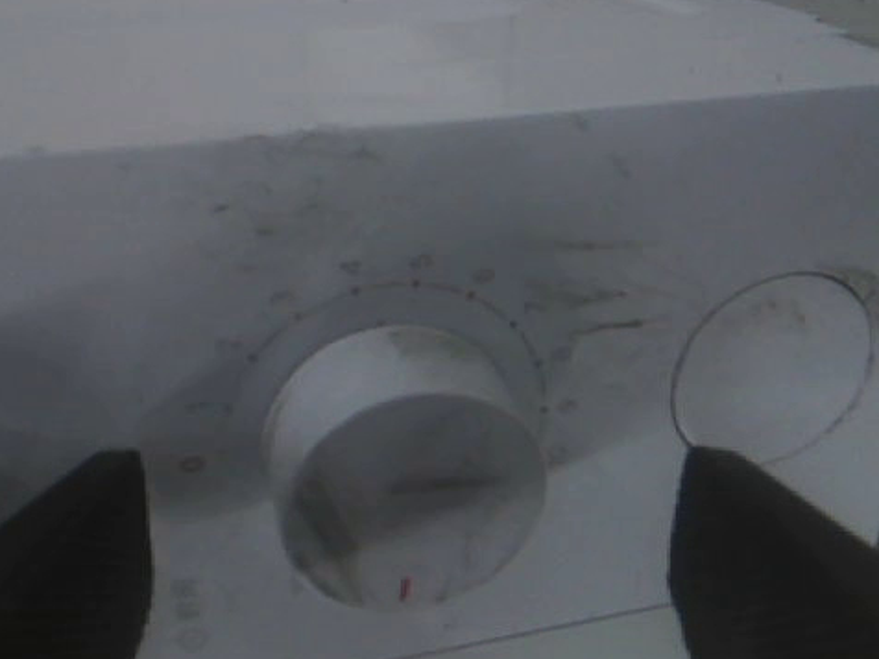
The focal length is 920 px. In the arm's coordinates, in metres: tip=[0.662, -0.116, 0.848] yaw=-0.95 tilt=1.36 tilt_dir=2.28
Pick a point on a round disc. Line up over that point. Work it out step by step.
Round disc: at (774, 353)
Where the gripper would land: (407, 518)
Error right in the image ≈ -0.017 m, ignoring height (the point only appears right of the landing spot because of the viewpoint)
Error up in the image ≈ 0.007 m
Image right, in the arm's axes = (cos(yaw), sin(yaw)) = (cos(-0.95), sin(-0.95)) = (0.582, -0.813)
Image up, in the arm's axes = (-sin(yaw), cos(yaw)) = (0.813, 0.582)
Move = error right × image right + error up × image up = -0.017 × (0.582, -0.813) + 0.007 × (0.813, 0.582) = (-0.004, 0.018) m
New position = tip + move = (0.662, -0.116) + (-0.004, 0.018) = (0.658, -0.098) m
Length of the move = √((-0.004)² + 0.018²) = 0.018 m
Lined up before the move (within 0.02 m)? 0.018 < 0.02, so yes
